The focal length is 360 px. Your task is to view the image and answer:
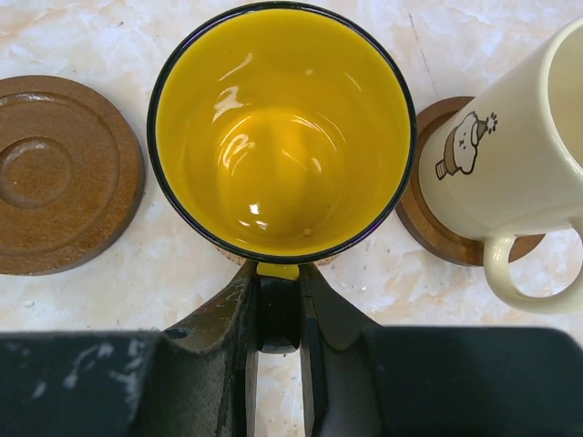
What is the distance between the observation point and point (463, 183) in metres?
0.176

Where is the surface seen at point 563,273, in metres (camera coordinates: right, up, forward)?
(0.176, -0.034, 0.228)

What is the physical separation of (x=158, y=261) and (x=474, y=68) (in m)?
0.244

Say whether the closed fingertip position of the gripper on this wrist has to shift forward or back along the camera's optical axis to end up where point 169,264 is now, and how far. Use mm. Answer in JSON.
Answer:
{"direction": "forward", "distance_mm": 48}

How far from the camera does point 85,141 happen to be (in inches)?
7.58

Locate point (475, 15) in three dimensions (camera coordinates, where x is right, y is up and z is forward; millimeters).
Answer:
(134, 150, 256)

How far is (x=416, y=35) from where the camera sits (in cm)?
24.5

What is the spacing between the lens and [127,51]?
215mm

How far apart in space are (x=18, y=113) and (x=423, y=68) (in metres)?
0.247

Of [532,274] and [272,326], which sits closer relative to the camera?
[272,326]

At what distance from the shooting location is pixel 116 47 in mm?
215

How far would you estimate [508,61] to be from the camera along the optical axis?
0.252 m

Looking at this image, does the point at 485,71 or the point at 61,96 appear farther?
the point at 485,71

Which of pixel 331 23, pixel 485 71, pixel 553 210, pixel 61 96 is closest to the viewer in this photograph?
pixel 331 23

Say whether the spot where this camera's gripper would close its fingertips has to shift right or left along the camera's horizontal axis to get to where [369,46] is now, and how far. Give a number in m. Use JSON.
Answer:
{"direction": "right", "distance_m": 0.030}

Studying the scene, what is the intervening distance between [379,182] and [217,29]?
0.075 meters

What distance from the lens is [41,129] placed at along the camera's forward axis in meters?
0.191

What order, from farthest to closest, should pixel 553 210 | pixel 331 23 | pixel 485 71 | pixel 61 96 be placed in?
pixel 485 71, pixel 61 96, pixel 553 210, pixel 331 23

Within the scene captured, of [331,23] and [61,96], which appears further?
[61,96]

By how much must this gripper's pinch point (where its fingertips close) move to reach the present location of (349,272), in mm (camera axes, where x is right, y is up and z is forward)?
(38, -10, 60)

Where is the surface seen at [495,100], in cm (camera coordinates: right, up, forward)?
(8.7, 5.2, 15.2)

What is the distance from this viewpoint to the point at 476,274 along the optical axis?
0.220 m

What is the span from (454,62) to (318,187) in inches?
6.44

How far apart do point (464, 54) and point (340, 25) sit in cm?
17.5

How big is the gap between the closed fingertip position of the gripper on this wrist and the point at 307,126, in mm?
63

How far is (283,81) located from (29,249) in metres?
0.152

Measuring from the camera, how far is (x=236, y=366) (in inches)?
3.58
